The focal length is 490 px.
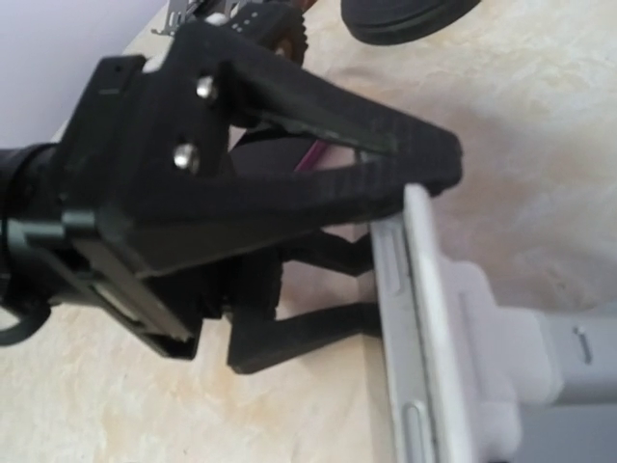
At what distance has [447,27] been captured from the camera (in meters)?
0.276

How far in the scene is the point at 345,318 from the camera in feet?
0.588

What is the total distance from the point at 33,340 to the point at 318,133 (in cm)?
34.8

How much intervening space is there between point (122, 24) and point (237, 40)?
0.675 meters

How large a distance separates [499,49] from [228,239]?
20.8cm

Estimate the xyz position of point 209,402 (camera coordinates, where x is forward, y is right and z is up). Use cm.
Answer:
(22.9, -4.6, -8.3)

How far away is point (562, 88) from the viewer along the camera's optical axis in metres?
0.207

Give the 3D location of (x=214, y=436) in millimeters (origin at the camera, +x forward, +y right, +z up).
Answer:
(216, -41, -95)

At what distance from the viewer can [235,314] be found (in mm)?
188

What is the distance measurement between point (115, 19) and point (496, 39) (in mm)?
615

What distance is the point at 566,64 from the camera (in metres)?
0.212

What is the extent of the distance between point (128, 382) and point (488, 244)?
211 mm

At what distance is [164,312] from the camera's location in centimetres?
13.1

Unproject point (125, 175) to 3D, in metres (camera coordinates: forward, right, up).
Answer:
(0.097, -0.037, 0.012)

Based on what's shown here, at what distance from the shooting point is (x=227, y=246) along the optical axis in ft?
0.349

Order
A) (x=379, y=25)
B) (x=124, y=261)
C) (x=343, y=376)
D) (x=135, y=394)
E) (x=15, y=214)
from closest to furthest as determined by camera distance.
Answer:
(x=124, y=261) < (x=15, y=214) < (x=343, y=376) < (x=135, y=394) < (x=379, y=25)

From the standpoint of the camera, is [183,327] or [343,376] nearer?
[183,327]

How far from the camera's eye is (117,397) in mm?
270

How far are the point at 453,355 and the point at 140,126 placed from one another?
0.078m

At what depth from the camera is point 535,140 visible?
0.202m

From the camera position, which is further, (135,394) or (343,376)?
(135,394)

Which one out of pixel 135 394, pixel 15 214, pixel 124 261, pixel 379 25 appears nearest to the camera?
pixel 124 261

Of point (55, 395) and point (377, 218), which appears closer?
point (377, 218)
